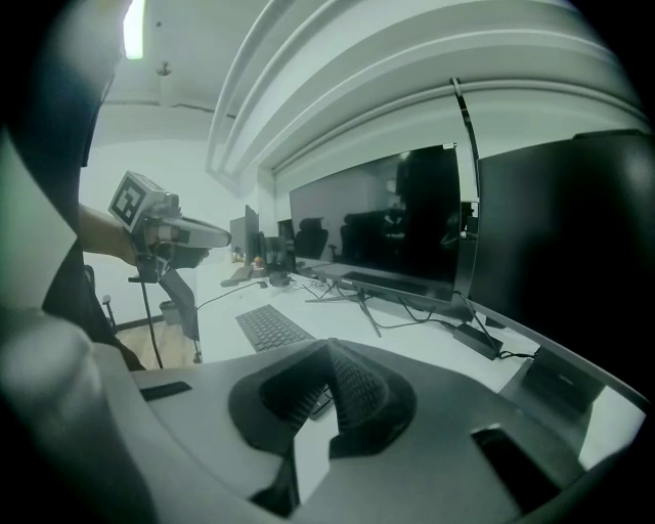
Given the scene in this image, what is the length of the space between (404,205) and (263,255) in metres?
0.90

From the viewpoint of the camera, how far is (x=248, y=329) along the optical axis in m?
0.41

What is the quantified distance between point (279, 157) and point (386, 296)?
5.152ft

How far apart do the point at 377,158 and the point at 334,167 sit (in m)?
0.35

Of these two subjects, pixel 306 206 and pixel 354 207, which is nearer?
pixel 354 207

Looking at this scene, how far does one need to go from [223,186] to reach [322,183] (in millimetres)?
2274

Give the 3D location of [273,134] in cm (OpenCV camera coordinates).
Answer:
(-51.6, -121.1, 117.3)

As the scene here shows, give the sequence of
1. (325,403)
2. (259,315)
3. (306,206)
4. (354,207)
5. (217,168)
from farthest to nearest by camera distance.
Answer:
(217,168) > (306,206) > (259,315) > (354,207) > (325,403)

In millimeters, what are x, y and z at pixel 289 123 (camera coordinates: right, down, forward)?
(-332, -1178, 1026)

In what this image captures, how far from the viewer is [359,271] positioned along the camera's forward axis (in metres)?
0.47

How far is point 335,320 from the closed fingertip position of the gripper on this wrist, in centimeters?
39.6

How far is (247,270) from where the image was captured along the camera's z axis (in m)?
1.06

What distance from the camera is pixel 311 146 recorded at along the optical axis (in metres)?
1.10

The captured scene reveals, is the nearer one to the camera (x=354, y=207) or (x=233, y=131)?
(x=354, y=207)

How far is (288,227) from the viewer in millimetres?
1694

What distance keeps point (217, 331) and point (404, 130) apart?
1.21m

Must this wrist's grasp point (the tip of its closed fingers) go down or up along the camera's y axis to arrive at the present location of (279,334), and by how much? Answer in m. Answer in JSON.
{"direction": "down", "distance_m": 0.139}

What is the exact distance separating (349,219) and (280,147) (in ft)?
4.05

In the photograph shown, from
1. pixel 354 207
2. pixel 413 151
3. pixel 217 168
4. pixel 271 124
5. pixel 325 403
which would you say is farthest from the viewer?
pixel 217 168

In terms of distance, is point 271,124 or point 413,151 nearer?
point 413,151

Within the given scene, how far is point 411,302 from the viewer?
1.636ft

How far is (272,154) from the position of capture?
49.38 inches

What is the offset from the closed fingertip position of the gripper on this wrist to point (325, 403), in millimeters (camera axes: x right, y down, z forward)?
(3, 178, 94)

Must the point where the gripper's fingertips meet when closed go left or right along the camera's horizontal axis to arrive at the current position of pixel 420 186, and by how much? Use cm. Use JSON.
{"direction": "right", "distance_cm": 21.5}

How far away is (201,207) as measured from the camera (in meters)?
1.75

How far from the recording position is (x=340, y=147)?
94.4cm

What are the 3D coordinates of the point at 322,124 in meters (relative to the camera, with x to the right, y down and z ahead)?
(-0.038, -0.968, 0.870)
